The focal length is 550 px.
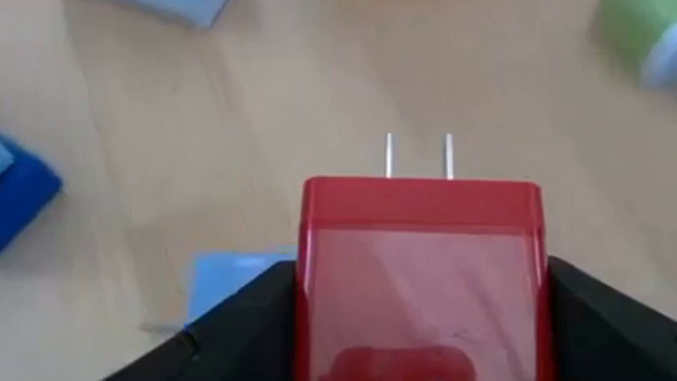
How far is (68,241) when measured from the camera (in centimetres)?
16.4

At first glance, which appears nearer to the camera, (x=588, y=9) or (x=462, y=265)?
(x=462, y=265)

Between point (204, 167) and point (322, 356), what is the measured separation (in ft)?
0.342

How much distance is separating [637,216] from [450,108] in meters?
0.068

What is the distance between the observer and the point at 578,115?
180 millimetres

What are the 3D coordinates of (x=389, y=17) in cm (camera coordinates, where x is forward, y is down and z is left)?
(20.0, -6.4, -1.9)

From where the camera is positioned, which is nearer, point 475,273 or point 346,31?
point 475,273

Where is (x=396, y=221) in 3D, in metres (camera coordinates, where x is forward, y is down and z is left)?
(0.089, 0.005, -0.010)

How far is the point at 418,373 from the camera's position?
81mm

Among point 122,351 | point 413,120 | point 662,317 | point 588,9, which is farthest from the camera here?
point 588,9

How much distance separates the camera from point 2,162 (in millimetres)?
153

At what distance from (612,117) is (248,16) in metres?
0.133

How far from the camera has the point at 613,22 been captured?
0.184 meters

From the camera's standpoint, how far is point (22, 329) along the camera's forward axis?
6.03 inches

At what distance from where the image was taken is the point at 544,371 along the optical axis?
81 mm

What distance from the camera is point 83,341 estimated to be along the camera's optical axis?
0.151 meters

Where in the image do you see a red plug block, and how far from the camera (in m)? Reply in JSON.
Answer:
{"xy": [420, 332], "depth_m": 0.083}

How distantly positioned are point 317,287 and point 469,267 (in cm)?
2.4
